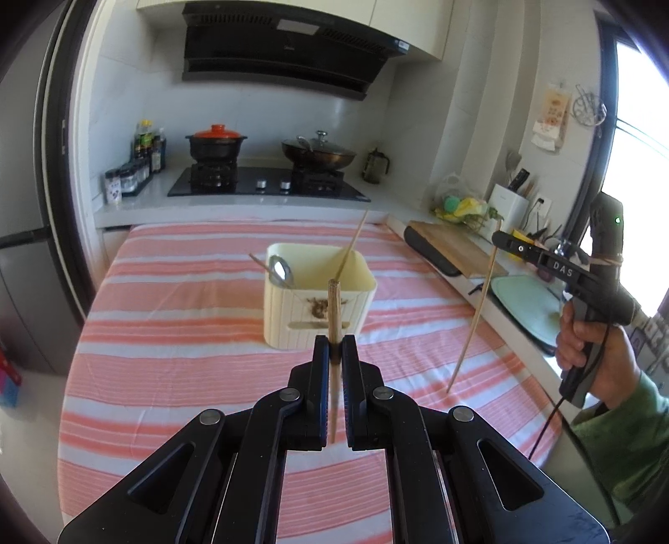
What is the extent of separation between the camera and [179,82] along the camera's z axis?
2.551 feet

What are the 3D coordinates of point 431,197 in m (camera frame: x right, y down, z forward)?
(0.445, -0.356, 1.062)

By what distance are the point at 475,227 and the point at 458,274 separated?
495 mm

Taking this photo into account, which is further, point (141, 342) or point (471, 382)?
point (471, 382)

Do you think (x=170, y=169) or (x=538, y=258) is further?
(x=170, y=169)

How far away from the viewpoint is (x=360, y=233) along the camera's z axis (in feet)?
2.736

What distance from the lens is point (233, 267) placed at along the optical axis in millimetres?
549

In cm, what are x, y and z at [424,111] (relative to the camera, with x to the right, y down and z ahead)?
(42.6, -76.1, 96.0)

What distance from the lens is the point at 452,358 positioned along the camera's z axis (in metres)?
0.451

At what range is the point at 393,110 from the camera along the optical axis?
3.815 feet

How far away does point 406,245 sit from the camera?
85.1 cm

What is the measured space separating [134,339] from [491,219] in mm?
1222

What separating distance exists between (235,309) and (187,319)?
0.299ft

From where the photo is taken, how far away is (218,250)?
23.22 inches

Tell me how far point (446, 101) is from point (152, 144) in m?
1.283

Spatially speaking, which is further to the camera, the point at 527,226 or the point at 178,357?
the point at 527,226

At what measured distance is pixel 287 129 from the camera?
3.720 feet
